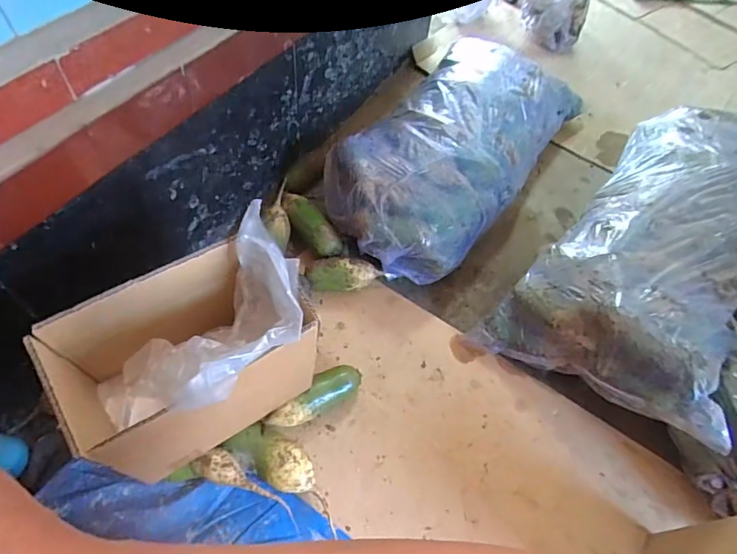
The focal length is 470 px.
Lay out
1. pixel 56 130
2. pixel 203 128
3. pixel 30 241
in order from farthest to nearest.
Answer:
pixel 203 128, pixel 30 241, pixel 56 130

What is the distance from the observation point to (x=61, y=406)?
1.465ft

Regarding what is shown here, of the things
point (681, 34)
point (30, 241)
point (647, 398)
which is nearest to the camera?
point (30, 241)

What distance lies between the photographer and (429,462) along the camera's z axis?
74.7 cm

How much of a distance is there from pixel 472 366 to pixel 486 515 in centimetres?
23.4

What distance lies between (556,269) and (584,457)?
30.3 centimetres

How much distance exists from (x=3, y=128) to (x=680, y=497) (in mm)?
1006

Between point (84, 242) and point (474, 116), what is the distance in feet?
2.269

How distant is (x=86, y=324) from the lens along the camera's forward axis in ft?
1.668

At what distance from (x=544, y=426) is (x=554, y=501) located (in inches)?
4.37

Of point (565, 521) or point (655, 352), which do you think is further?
point (565, 521)

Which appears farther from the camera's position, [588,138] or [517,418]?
[588,138]

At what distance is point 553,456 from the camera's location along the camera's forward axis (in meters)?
0.753

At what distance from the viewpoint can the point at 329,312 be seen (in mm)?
876

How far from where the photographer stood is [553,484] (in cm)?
73.3

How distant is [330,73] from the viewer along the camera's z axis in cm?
95.7

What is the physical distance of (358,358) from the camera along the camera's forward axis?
0.826m

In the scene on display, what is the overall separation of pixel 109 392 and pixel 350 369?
34.6 centimetres

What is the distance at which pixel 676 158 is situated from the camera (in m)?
0.812

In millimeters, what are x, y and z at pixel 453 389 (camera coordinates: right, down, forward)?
(145, 192, 812)

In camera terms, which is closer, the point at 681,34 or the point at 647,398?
the point at 647,398

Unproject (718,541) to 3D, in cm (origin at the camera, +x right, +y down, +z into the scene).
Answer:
(40.9, 30.8, 55.4)

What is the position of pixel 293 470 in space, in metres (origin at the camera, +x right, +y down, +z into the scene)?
(-0.106, 0.273, 0.669)
